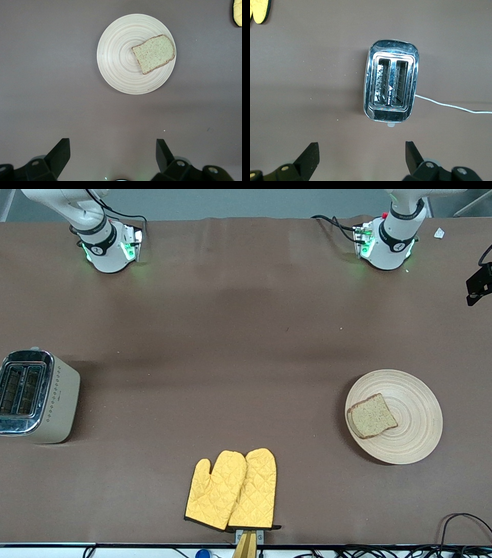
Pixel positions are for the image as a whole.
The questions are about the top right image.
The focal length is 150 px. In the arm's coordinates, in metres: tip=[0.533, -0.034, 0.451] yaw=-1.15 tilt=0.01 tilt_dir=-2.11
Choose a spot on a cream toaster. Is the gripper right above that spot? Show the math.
Cream toaster: at (390, 87)
Going straight down, the gripper lands at: (366, 99)
Offset right in the picture ≈ 0.071 m
Offset up in the picture ≈ 0.035 m
Picture right, in the arm's axes = (cos(yaw), sin(yaw)) = (cos(-1.15), sin(-1.15)) = (0.408, -0.913)
Picture up, in the arm's axes = (-sin(yaw), cos(yaw)) = (0.913, 0.408)
Move = offset right * picture right + offset up * picture up = 0.071 * (0.408, -0.913) + 0.035 * (0.913, 0.408) = (0.061, -0.051) m
New position = tip + move = (0.533, -0.034) + (0.061, -0.051) = (0.594, -0.085) m
Length of the move = sqrt(0.061^2 + (-0.051)^2) = 0.080 m
Lined up (within 0.02 m)? 0.080 >= 0.02, so no
